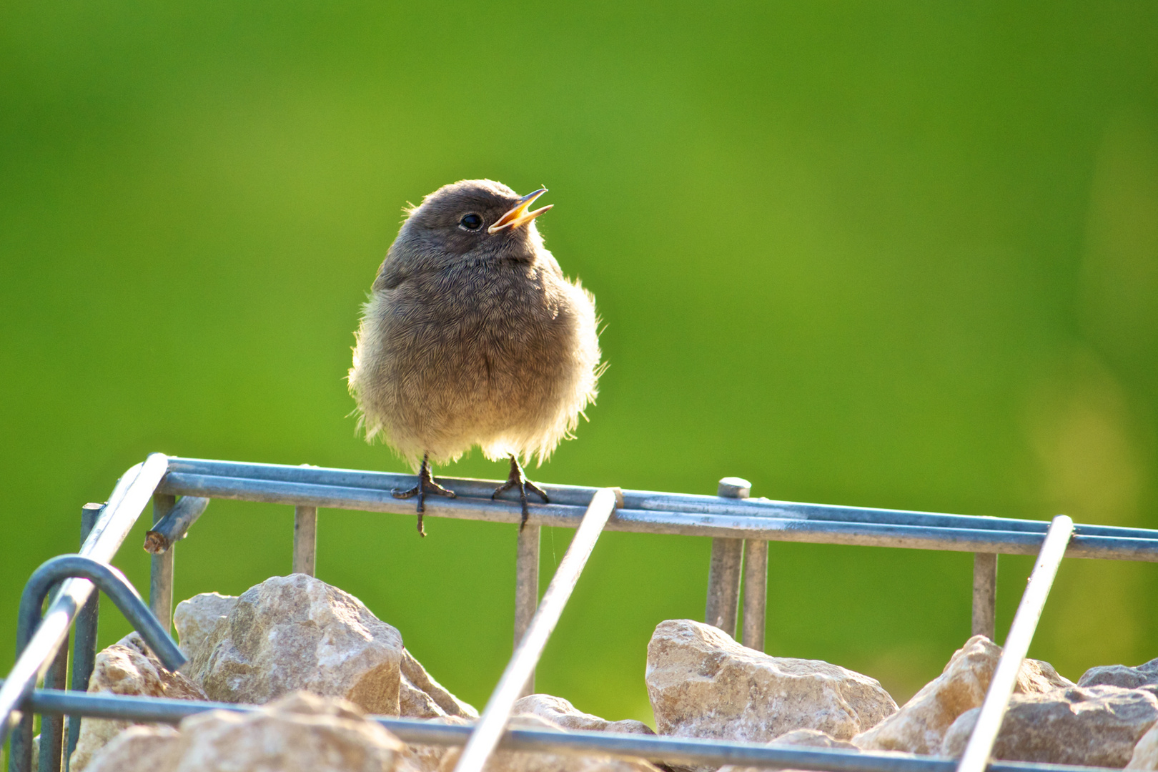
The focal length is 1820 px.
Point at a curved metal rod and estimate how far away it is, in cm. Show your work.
Pixel: (106, 586)
Endpoints: (28, 580), (186, 659)
Apparent size = √((186 − 28)² + (659 − 580)²) = 177 px
Real size ≈ 3.9 cm
Depth = focal length × real size ÷ apparent size = 1820 × 3.9 ÷ 177 = 40.1 cm
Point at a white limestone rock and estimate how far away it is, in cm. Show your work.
Pixel: (753, 689)
Endpoints: (646, 670), (894, 712)
Apparent size = √((894 − 646)² + (712 − 670)²) = 252 px
Real size ≈ 6.4 cm
Depth = focal length × real size ÷ apparent size = 1820 × 6.4 ÷ 252 = 46.2 cm
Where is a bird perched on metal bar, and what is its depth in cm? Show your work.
Pixel: (475, 339)
Endpoints: (423, 534), (482, 179)
Apparent size = √((482 − 423)² + (534 − 179)²) = 360 px
Real size ≈ 12.1 cm
Depth = focal length × real size ÷ apparent size = 1820 × 12.1 ÷ 360 = 61.2 cm
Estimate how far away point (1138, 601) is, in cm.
71.3
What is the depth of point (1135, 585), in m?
0.715
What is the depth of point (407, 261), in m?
0.630
